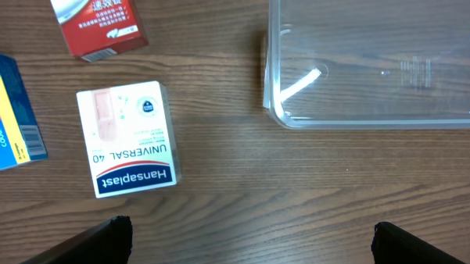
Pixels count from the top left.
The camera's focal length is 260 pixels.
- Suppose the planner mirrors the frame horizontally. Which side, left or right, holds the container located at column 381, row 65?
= left
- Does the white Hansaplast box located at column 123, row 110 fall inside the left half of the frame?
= yes
